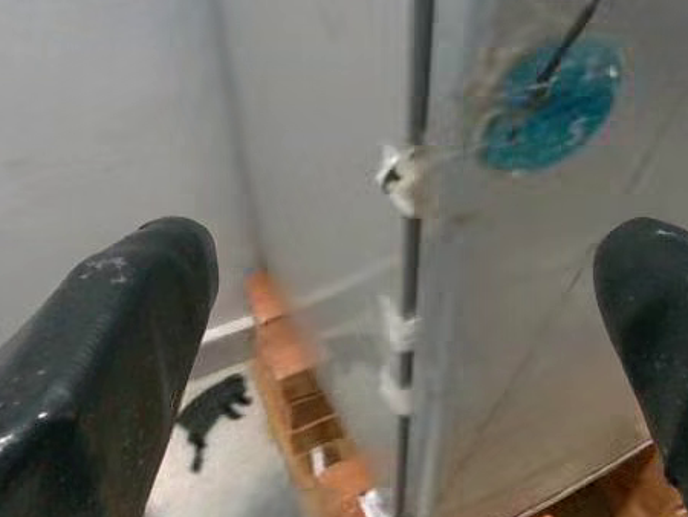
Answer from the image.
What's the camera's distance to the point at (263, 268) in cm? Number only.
89.3
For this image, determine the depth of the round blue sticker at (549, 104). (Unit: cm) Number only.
25.2
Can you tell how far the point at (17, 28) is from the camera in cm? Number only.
58.2
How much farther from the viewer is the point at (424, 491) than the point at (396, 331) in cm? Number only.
10.2
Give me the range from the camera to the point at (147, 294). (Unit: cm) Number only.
7.4
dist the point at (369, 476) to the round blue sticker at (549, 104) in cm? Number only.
51.5
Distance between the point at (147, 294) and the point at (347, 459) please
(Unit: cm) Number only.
68.4
